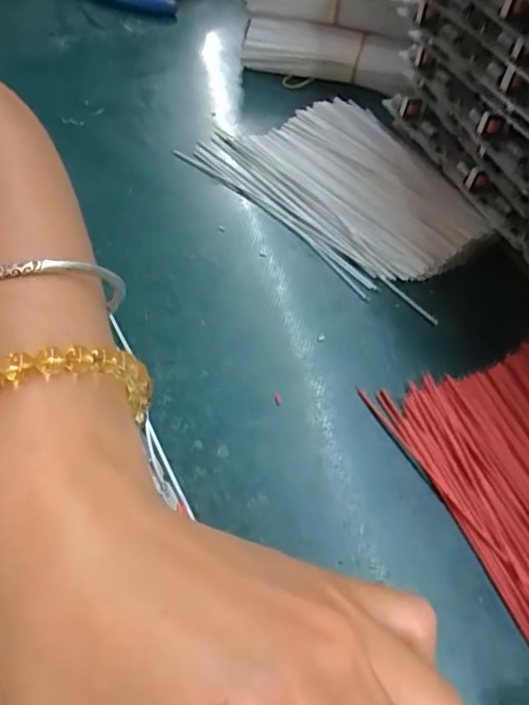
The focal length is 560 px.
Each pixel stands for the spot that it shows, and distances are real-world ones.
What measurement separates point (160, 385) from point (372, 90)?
0.27 m

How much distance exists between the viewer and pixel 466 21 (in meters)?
0.26

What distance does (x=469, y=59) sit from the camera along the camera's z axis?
26.5cm

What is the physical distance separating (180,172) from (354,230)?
10.7cm

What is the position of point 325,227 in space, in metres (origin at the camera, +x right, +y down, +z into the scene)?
(0.032, -0.066, 0.297)

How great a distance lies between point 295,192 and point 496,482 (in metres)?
0.19

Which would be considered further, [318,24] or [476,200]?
[318,24]

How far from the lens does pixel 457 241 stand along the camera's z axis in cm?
27.3

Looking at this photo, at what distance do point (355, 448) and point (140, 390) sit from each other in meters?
0.09

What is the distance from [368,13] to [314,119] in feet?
0.28

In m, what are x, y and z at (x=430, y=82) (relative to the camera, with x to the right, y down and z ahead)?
(0.092, -0.148, 0.308)

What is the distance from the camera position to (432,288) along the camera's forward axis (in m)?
0.27

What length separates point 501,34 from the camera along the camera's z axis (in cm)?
23.8

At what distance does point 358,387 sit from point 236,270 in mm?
86

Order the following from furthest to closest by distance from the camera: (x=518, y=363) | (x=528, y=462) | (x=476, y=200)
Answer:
(x=476, y=200) > (x=518, y=363) > (x=528, y=462)

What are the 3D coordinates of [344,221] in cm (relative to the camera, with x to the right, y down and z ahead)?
(4.3, -7.1, 30.0)

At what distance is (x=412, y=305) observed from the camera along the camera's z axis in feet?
0.87

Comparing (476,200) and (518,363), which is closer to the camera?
(518,363)

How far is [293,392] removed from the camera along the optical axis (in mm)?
231

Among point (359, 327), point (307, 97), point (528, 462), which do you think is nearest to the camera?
point (528, 462)

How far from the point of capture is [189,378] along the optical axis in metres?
0.23

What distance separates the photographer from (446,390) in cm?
23.0

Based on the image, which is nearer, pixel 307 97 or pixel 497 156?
pixel 497 156
